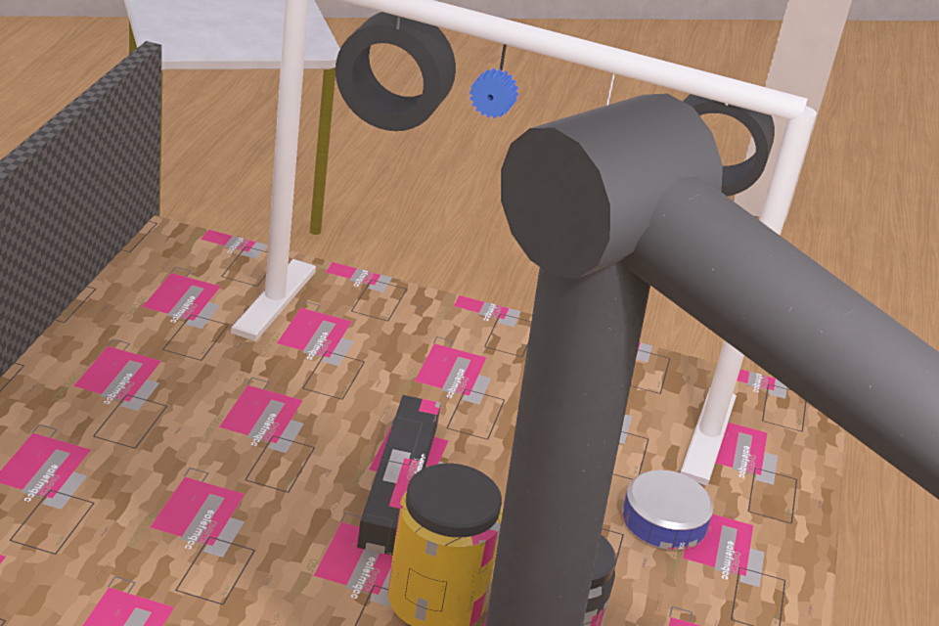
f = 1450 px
Is the can at column 667, row 510 more than 3 m from where the picture was taken? Format: JSON
=> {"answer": false}
Depth of the gear at column 494, row 93 minus depth of the jar at column 445, row 546? (Unit: metres) Format: JSON
=> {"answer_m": 0.20}
From the camera's point of view, is the box at column 397, row 471 more than 1 m away? Format: JSON
=> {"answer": true}
What depth would a depth sensor at the camera report for pixel column 380, row 3? (Unit: metres) Format: JSON
=> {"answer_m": 1.41}
Is pixel column 286, row 228 nearer than 3 m to the camera or not? Format: JSON
=> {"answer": true}
Which is more close to camera, pixel column 415, row 461 or pixel column 756, row 319? Format: JSON
=> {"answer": "pixel column 756, row 319"}
Which of these two is further from the camera: pixel column 10, row 28, pixel column 745, row 602? Format: JSON
=> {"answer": "pixel column 10, row 28"}
